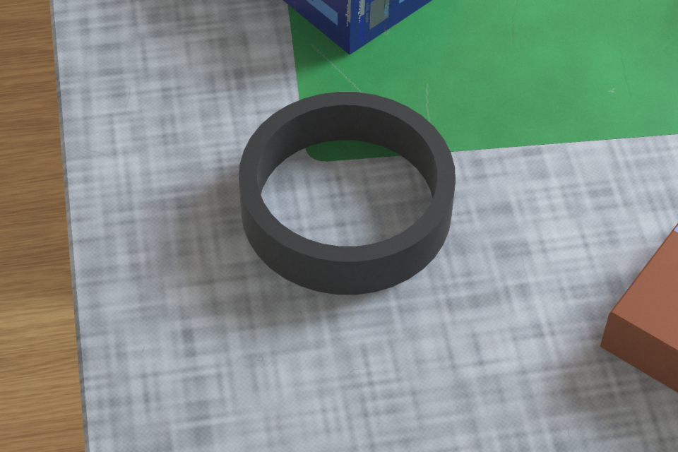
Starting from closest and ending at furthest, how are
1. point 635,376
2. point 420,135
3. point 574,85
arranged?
point 635,376, point 420,135, point 574,85

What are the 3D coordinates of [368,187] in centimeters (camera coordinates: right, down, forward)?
(1.3, -1.7, 67.1)

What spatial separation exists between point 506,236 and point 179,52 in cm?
18.0

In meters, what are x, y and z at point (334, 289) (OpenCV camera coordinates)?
(-0.002, 0.026, 0.634)

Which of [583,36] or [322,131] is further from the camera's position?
[583,36]

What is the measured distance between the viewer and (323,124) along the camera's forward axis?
2.216 ft

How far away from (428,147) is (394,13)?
9.4 centimetres

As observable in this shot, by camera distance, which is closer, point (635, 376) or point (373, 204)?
point (635, 376)

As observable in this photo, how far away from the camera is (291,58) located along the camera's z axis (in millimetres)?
716

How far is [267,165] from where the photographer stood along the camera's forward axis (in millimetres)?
666

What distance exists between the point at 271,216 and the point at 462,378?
0.10 meters

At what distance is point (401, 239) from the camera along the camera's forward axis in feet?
2.05

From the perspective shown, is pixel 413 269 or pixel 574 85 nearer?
pixel 413 269

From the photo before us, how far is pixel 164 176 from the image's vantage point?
2.208 feet

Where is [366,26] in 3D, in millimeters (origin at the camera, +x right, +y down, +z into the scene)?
(13, -93, 711)

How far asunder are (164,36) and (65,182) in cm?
9.5

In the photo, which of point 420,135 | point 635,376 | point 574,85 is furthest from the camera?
point 574,85

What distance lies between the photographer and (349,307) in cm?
63.3

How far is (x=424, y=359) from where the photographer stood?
0.62 meters

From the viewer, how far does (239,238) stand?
654mm

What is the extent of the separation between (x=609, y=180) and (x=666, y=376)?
0.344 ft

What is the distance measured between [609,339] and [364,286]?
0.335 ft

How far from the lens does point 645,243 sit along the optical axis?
25.75 inches
